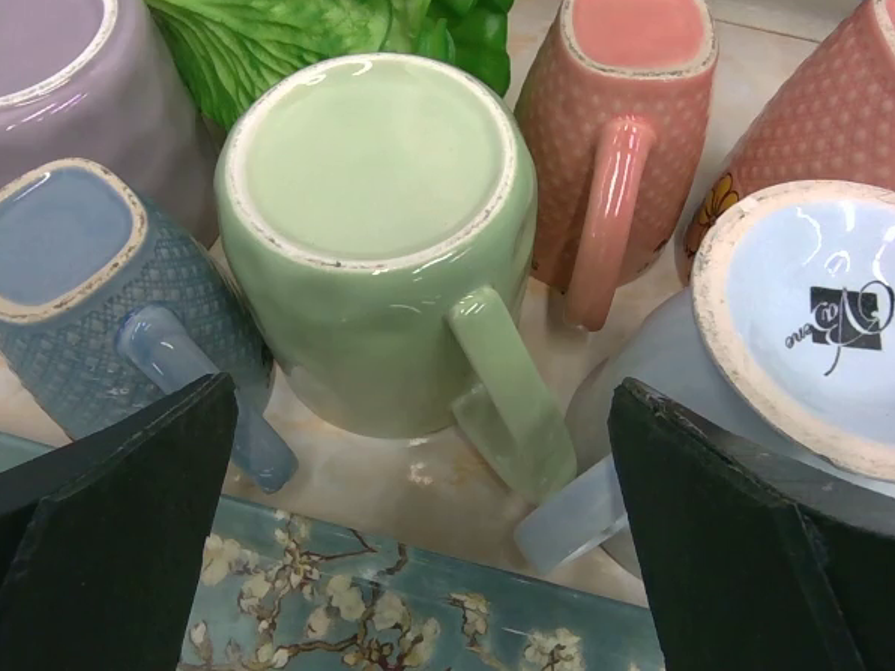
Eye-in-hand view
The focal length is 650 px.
**If I nudge the pink mug located at 614,96 away from the green mug located at 376,186, which way does it travel in the photo, right or left?**
right

**From the camera's view, which of right or left makes the statement 'the green mug located at 376,186 lies to the ___ of the pale blue mug located at 111,311' true?**
right

**Which way would a fan aimed from the pink mug located at 614,96 at the pale blue mug located at 111,311 push the air, right or left as seen by the camera?**
left

